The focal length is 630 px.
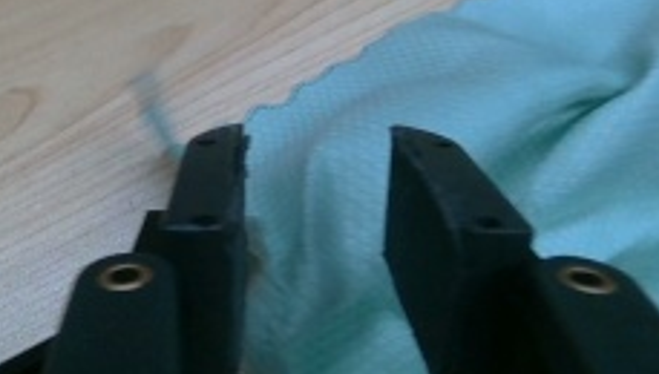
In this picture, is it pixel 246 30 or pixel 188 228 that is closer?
pixel 188 228

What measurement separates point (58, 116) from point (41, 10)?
4.1 centimetres

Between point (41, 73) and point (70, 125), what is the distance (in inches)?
0.82

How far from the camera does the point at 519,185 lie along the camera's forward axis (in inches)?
6.79

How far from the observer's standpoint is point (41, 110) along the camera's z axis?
0.548 ft

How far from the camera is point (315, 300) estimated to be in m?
0.143

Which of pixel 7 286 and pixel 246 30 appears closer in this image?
pixel 7 286

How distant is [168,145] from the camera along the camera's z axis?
16.9 cm

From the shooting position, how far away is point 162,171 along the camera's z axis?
16.5 centimetres

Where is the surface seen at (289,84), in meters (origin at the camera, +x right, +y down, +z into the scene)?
(-0.012, -0.031, 0.185)

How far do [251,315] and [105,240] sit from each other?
0.044m

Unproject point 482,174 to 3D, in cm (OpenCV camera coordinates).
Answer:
(2.1, -0.2, 9.0)

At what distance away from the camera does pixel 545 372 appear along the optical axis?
0.069 meters

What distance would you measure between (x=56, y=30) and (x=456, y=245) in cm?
15.3

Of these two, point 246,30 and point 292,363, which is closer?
point 292,363

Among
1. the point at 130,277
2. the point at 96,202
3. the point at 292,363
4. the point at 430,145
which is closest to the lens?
the point at 130,277

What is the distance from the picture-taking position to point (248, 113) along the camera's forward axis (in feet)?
0.583

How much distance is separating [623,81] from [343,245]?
0.338 feet

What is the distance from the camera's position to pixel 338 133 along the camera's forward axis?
169 mm

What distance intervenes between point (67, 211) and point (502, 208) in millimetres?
116

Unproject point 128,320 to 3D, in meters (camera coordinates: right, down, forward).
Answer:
(-0.020, 0.013, 0.062)

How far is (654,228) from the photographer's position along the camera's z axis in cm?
17.5

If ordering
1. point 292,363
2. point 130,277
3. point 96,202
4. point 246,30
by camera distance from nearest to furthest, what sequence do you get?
point 130,277 < point 292,363 < point 96,202 < point 246,30
